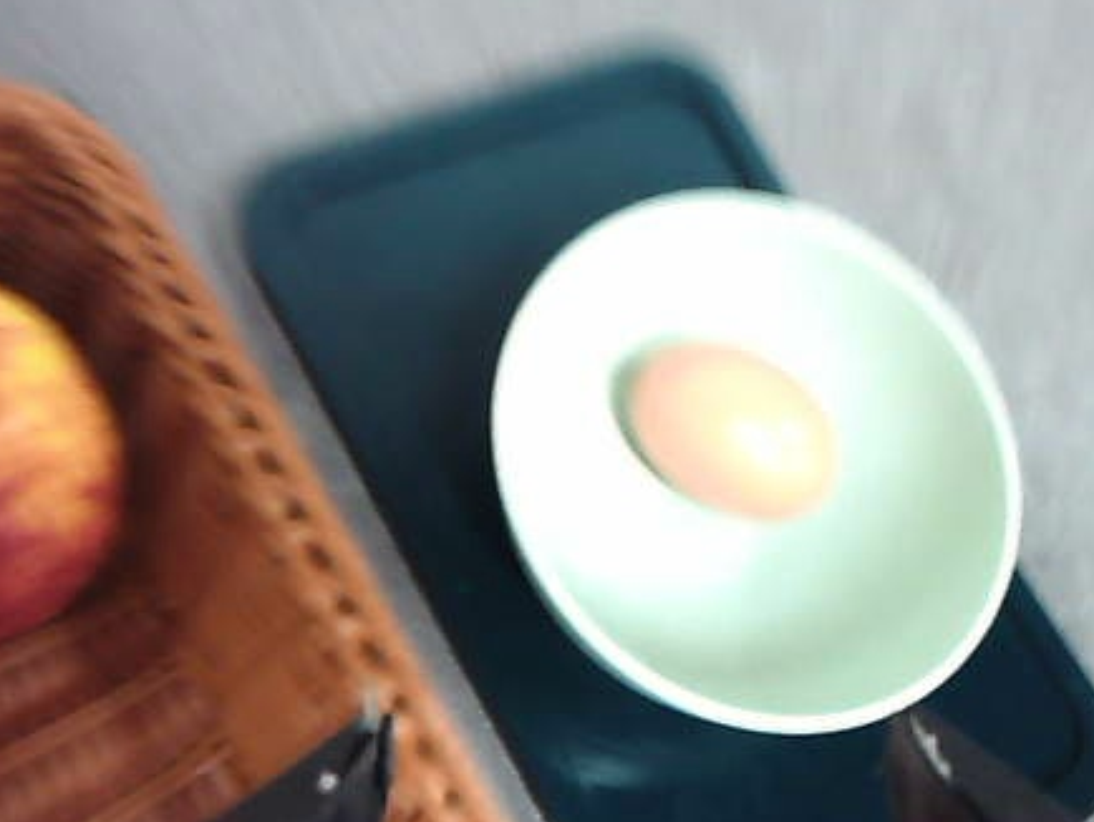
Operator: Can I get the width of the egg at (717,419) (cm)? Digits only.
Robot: 4.2
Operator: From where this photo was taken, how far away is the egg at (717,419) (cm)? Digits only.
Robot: 30.7
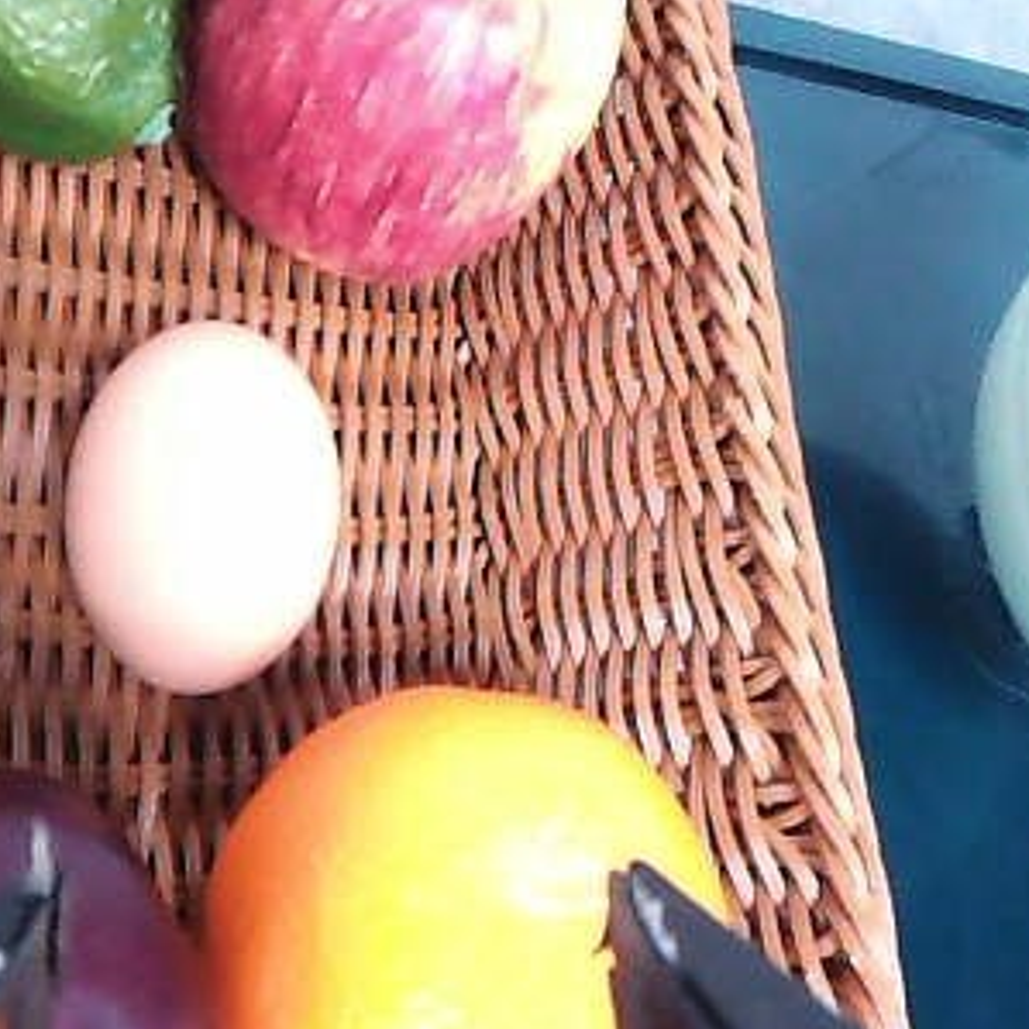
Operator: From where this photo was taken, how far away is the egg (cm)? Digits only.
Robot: 23.9
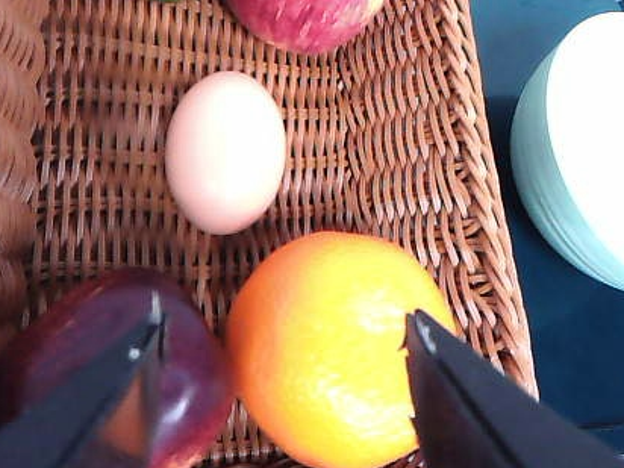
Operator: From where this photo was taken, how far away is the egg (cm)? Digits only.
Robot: 23.9
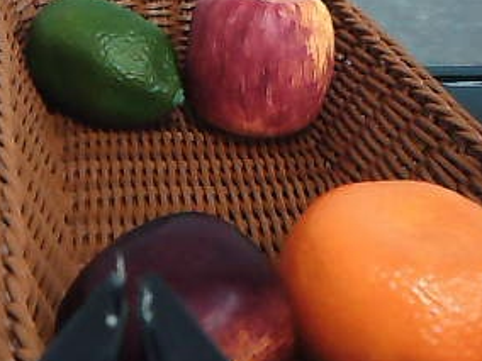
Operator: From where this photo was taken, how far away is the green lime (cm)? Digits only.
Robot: 35.2
